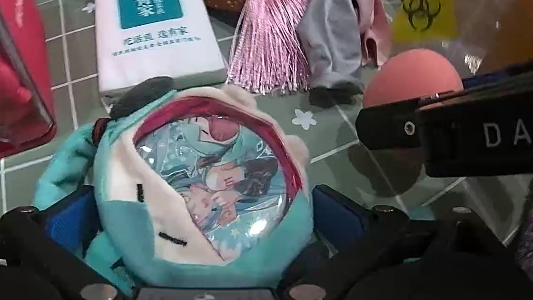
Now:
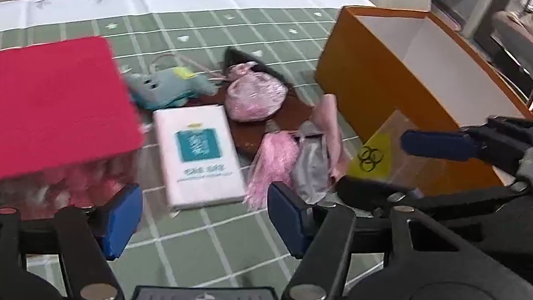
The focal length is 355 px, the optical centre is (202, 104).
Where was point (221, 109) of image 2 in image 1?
out of view
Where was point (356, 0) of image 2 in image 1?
out of view
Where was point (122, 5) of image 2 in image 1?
out of view
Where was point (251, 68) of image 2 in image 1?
out of view
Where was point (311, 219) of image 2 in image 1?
on the gripper
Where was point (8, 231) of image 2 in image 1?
on the gripper
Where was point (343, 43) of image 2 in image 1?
out of view
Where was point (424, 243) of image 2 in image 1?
on the gripper
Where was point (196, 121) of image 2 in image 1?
out of view
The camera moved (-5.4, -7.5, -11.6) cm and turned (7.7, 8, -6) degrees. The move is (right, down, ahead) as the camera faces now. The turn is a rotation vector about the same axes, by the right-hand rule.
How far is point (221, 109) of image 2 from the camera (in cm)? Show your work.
Same point in image 1: out of view, so can't triangulate
Depth ≈ 35.9 cm
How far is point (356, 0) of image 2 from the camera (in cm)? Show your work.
Same point in image 1: out of view, so can't triangulate
Depth ≈ 71.6 cm
